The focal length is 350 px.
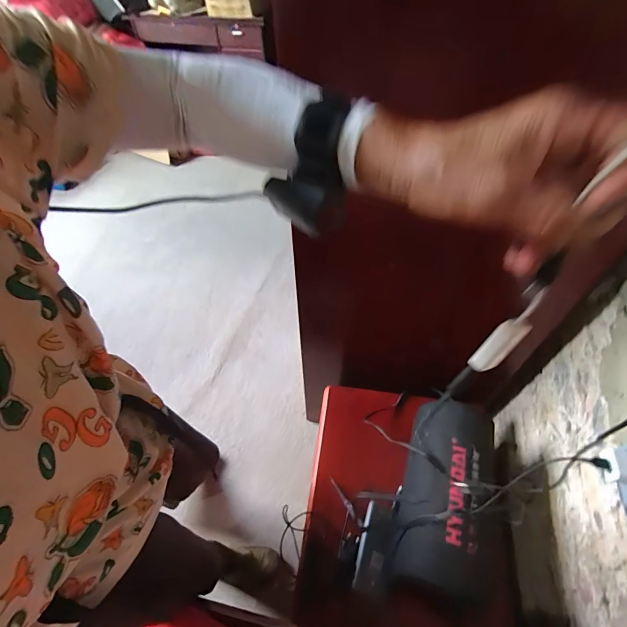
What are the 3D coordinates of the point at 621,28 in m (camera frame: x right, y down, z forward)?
(0.243, -0.225, 0.278)

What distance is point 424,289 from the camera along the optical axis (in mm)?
795

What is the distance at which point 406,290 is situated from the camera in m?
0.812

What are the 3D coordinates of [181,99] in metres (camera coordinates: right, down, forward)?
(-0.107, -0.174, 0.285)

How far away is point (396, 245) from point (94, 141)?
598 mm

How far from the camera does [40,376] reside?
225 mm

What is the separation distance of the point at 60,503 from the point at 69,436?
0.139 ft

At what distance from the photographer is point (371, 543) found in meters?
0.653

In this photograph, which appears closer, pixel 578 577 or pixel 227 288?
pixel 578 577

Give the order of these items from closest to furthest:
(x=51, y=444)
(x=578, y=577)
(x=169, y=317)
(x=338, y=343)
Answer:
(x=51, y=444), (x=578, y=577), (x=338, y=343), (x=169, y=317)

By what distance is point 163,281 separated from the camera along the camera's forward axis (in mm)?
1898

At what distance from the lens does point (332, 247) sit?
0.797m

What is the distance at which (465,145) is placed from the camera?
0.196m

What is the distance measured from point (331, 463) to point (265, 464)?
21.01 inches

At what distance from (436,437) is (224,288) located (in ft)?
4.639

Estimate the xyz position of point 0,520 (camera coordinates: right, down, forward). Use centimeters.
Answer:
(-16.8, 11.1, 18.9)

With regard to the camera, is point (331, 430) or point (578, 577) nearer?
point (578, 577)

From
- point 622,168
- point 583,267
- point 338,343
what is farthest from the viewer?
point 338,343

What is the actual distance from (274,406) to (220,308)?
66.9 cm

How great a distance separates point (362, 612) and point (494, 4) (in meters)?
0.860

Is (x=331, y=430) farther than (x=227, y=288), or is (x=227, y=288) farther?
(x=227, y=288)

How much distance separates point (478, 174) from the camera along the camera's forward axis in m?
0.191

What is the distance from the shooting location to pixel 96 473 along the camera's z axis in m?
0.258
